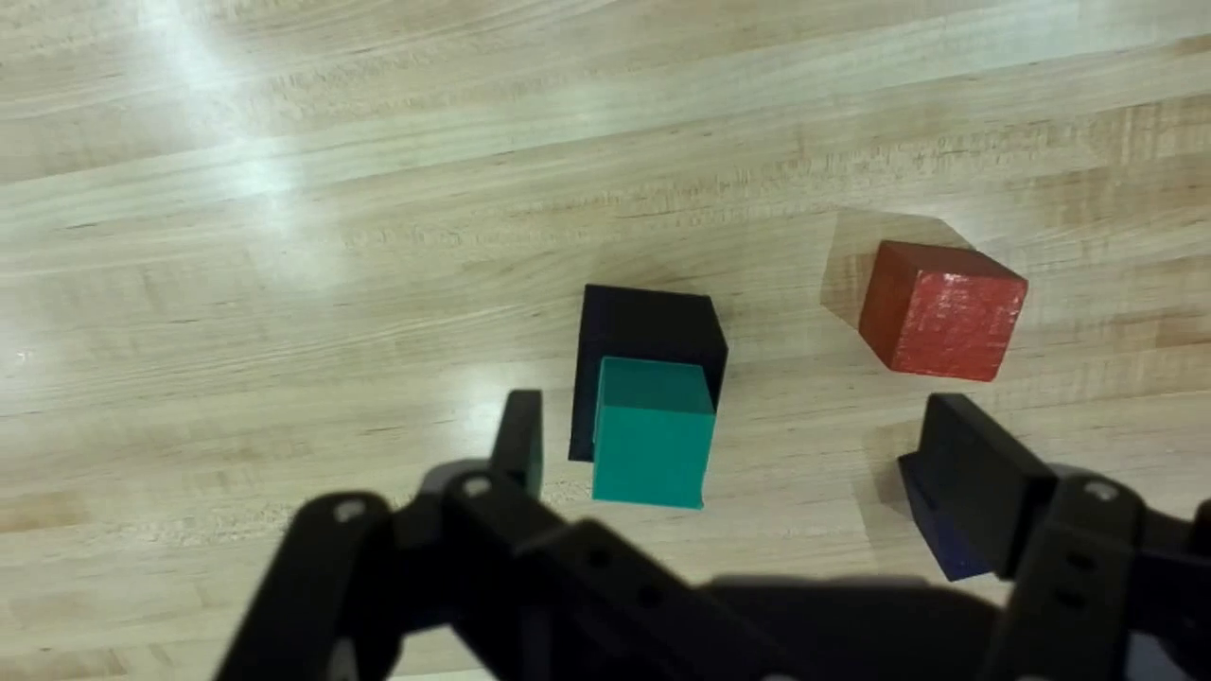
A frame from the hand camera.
the green cube at pixel (654, 431) how wide
Give it in millimetres.
45 millimeters
Not the length, the width: how wide is the red cube at pixel (943, 294)? Give it in millimetres.
68 millimeters
